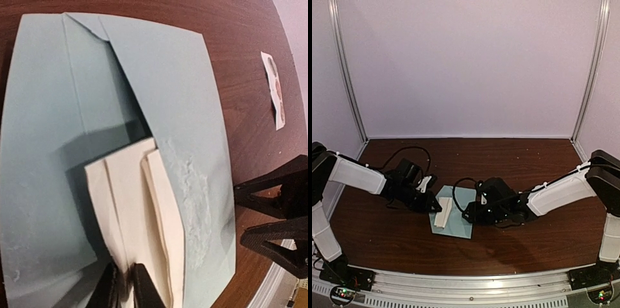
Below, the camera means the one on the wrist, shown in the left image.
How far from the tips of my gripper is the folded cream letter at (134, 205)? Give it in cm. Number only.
3.5
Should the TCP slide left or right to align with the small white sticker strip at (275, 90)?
right
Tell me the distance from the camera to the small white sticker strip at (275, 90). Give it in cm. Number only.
25.2
